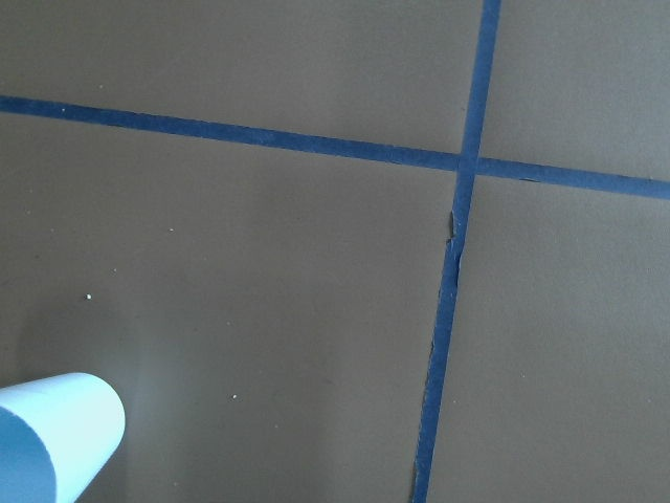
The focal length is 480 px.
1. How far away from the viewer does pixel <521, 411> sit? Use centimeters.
Roughly 28.4 cm
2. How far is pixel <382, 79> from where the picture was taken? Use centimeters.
Roughly 28.3 cm
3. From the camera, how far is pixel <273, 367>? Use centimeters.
Roughly 29.0 cm
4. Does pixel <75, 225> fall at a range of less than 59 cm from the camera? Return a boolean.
True
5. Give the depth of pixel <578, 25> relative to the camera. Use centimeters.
Roughly 27.7 cm
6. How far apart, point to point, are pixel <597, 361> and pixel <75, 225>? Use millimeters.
Roughly 320 mm
